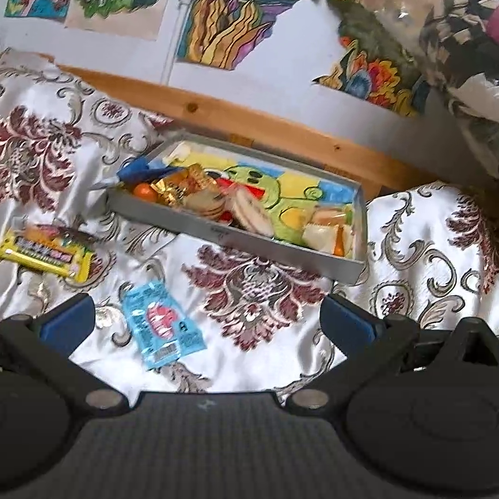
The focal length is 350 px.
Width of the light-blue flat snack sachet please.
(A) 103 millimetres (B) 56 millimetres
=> (B)
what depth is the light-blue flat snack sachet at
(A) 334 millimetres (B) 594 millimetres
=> (A)
